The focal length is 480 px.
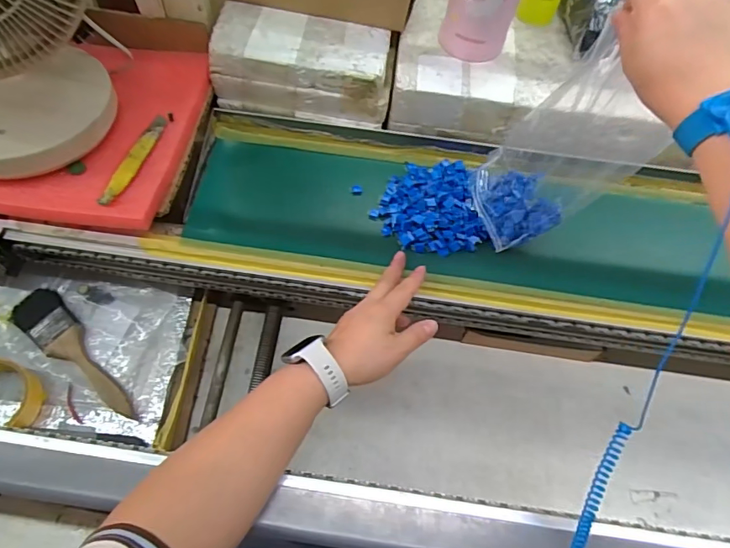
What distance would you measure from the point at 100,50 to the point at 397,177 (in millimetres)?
383

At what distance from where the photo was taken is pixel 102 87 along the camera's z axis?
531 millimetres

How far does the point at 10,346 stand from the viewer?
51.4cm

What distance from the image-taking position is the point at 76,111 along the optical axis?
50.3cm

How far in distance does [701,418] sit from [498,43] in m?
0.501

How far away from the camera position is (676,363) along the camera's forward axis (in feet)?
1.799

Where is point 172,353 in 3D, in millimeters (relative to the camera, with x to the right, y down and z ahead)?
(-221, 91, 537)

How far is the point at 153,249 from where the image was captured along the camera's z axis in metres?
0.497

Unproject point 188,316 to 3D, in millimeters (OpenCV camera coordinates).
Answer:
(-212, 51, 563)

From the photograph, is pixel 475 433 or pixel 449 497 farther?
pixel 475 433

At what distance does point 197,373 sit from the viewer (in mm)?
537

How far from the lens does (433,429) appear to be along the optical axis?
0.552 metres

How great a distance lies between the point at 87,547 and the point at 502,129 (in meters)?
0.587

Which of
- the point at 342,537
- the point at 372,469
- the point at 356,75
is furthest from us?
the point at 356,75

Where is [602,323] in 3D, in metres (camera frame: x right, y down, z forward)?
(0.246, 0.051, 0.515)

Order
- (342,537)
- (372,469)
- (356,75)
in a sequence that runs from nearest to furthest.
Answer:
(342,537)
(372,469)
(356,75)

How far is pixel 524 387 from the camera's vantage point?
0.579 meters

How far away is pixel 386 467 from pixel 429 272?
0.216 m

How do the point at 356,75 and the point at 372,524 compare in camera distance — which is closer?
the point at 372,524

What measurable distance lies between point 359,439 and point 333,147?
13.45 inches

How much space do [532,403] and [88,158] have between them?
0.570m

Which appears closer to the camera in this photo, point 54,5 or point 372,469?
point 54,5

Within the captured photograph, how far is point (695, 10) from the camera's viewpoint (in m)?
0.303
